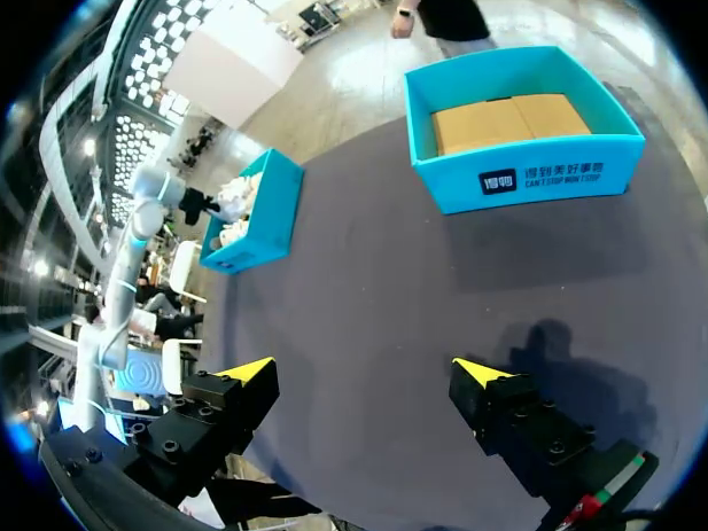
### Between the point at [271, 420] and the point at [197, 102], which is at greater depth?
The point at [197, 102]

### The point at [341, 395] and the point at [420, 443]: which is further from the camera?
The point at [341, 395]

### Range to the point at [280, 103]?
378.8 centimeters

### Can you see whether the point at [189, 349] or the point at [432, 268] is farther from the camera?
The point at [189, 349]

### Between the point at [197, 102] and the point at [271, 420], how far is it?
680.5 centimeters

